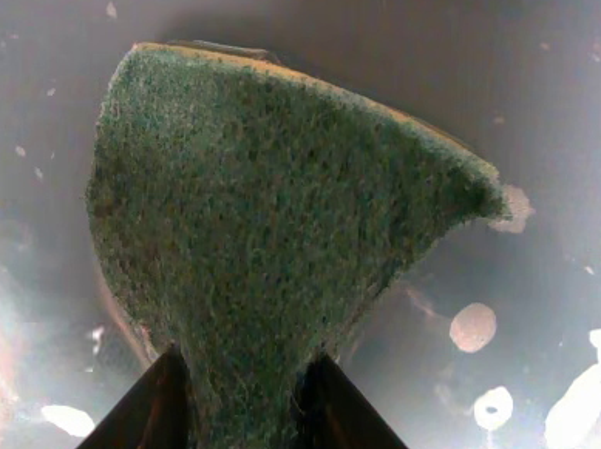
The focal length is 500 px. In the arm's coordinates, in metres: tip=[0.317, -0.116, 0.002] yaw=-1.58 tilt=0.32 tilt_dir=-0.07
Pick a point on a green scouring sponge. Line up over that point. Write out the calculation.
Green scouring sponge: pixel (277, 190)
Going straight down, the gripper lands at: (240, 383)
Error right in the image ≈ 0.006 m
Error up in the image ≈ 0.039 m
Image right, in the arm's axes = (cos(yaw), sin(yaw)) = (cos(-1.58), sin(-1.58)) = (-0.009, -1.000)
Image up, in the arm's axes = (-sin(yaw), cos(yaw)) = (1.000, -0.009)
Move = error right × image right + error up × image up = 0.006 × (-0.009, -1.000) + 0.039 × (1.000, -0.009) = (0.039, -0.006) m
Goal = tip + move = (0.317, -0.116) + (0.039, -0.006) = (0.356, -0.122) m
Distance to move = √(0.039² + (-0.006)²) = 0.039 m
Lined up before moving (within 0.02 m)? 0.039 ≥ 0.02, so no
